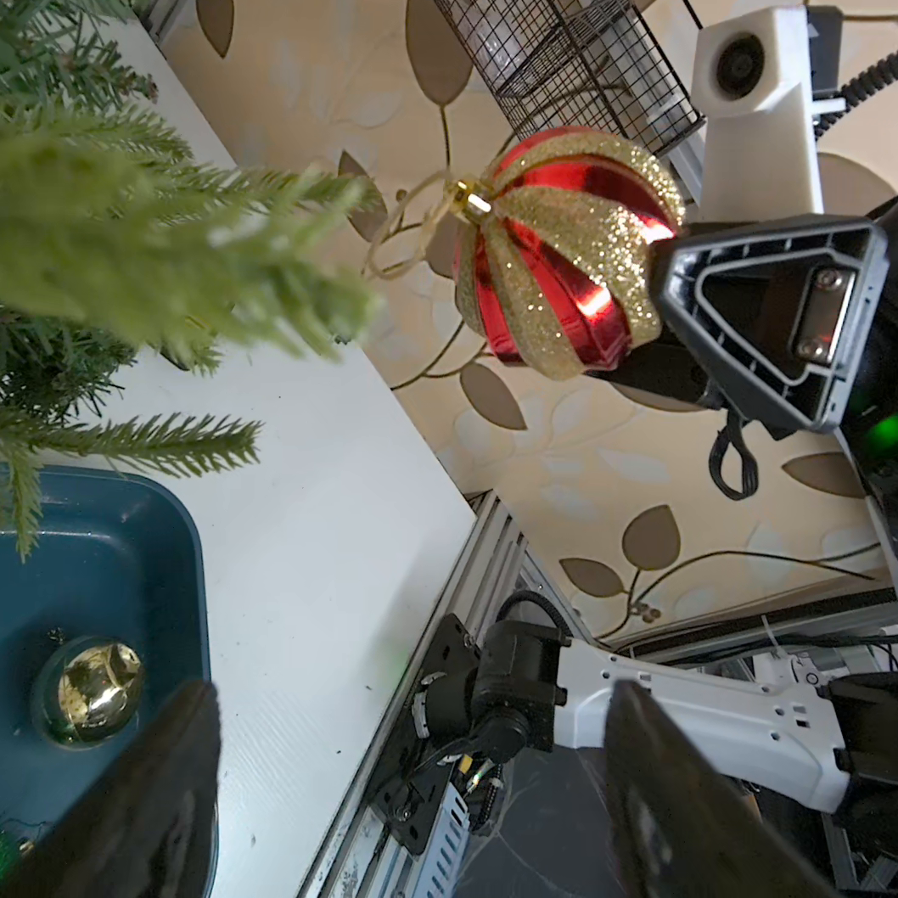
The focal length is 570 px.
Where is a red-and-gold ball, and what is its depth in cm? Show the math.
Location: (571, 204)
Opposite edges: (461, 230), (648, 269)
Apparent size = √((648 − 461)² + (269 − 230)²) = 191 px
Real size ≈ 5.7 cm
Depth = focal length × real size / apparent size = 570 × 5.7 / 191 = 17.0 cm
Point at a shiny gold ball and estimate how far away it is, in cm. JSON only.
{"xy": [90, 681], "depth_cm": 31.7}
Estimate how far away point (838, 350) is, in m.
0.185
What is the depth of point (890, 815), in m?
0.337
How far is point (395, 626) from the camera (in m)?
0.558
